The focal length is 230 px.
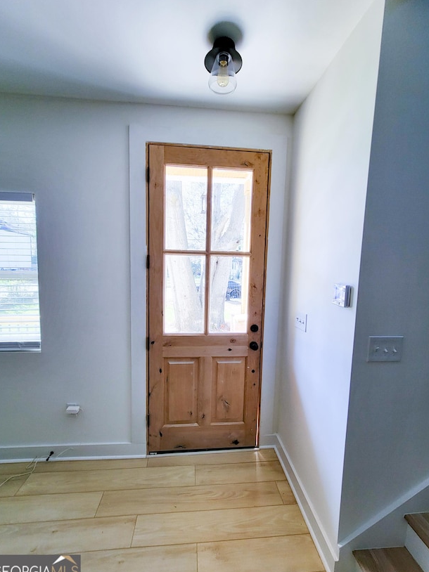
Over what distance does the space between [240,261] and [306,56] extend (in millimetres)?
1153

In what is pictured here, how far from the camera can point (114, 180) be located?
1.57 m

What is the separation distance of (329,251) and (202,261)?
32.3 inches

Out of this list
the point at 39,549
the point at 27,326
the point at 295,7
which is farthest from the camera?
the point at 27,326

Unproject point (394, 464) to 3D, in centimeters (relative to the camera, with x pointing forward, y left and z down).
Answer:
(106, -82, 81)

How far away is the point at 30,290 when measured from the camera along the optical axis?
1600mm

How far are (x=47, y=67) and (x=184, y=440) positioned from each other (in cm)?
252

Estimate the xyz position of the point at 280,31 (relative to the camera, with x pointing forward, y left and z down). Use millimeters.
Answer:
(1047, -302, -1156)

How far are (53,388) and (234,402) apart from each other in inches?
51.6

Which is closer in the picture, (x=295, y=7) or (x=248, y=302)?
(x=295, y=7)

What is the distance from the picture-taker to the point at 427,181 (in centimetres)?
94

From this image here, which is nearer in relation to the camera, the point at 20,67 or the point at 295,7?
the point at 295,7

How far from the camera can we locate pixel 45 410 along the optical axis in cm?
166

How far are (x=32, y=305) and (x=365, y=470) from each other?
83.9 inches

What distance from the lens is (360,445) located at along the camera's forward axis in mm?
1027

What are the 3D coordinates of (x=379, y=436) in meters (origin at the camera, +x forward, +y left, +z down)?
(1.04, -0.74, 0.67)

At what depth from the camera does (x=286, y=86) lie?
4.50ft

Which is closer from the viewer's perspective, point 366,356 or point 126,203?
point 366,356

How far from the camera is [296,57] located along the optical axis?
3.89ft

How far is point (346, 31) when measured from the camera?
1.04 metres

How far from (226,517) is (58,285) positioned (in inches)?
68.9

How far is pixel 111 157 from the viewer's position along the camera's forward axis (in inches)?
61.4

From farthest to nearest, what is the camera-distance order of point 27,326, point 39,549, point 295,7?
point 27,326 → point 39,549 → point 295,7
